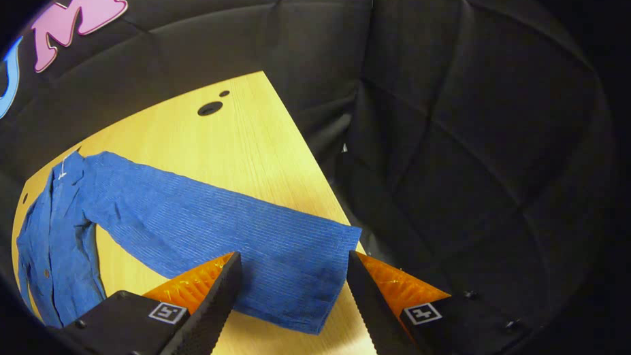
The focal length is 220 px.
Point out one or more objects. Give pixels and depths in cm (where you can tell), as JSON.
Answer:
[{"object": "jacket", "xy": [56, 245]}, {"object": "table", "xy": [233, 149], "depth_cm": 28.5}]

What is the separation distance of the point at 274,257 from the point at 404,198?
56.5 centimetres

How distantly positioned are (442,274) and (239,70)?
89.3 centimetres

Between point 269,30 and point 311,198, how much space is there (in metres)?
0.456

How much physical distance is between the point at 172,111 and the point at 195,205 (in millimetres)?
321

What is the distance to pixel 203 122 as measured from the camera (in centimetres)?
34.1

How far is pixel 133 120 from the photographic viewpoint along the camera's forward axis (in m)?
0.387

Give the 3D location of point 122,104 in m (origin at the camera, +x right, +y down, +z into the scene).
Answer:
(-0.501, -0.224, 0.366)

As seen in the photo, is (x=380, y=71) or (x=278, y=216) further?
(x=380, y=71)

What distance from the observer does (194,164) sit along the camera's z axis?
10.51 inches

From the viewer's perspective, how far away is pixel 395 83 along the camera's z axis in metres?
0.487

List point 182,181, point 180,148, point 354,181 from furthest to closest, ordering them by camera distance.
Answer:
point 354,181 → point 180,148 → point 182,181

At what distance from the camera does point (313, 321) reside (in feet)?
0.456

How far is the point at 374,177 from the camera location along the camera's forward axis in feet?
2.465

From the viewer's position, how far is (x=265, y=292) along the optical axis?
15.6 cm

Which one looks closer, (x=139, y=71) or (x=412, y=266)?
(x=139, y=71)

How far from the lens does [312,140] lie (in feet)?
2.506

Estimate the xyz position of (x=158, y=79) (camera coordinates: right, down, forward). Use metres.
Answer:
(-0.376, -0.276, 0.374)
